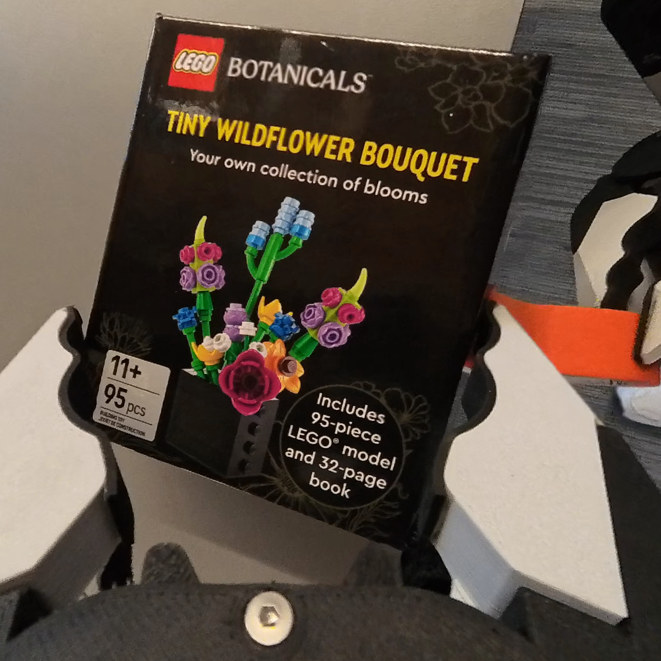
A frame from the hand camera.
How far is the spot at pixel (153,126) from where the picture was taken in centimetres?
12.0 cm.
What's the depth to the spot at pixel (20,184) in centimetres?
19.0 cm.
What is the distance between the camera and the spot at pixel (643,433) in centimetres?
87.6 cm.
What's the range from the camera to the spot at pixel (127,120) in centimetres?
18.3 cm.
